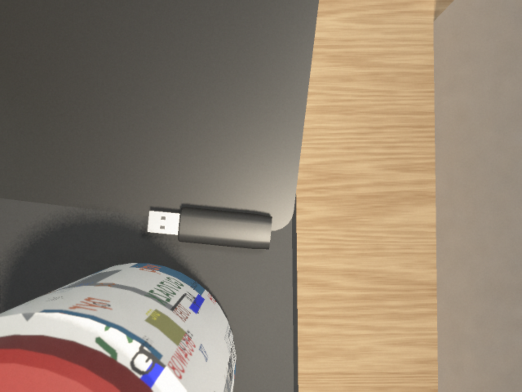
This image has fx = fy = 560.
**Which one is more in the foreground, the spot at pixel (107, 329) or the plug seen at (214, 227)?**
The spot at pixel (107, 329)

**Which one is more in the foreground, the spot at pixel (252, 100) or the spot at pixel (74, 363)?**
The spot at pixel (74, 363)

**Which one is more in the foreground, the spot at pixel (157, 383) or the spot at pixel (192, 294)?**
The spot at pixel (157, 383)

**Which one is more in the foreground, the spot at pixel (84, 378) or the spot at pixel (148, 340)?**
The spot at pixel (84, 378)

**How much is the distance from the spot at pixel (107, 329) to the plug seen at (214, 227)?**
95 millimeters

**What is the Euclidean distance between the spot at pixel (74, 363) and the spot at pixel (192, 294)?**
93 millimeters

